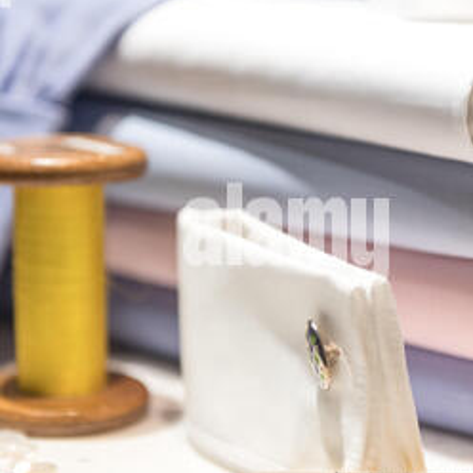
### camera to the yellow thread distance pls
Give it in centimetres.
73.9

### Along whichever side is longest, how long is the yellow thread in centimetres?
6.8

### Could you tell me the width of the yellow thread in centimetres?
2.9

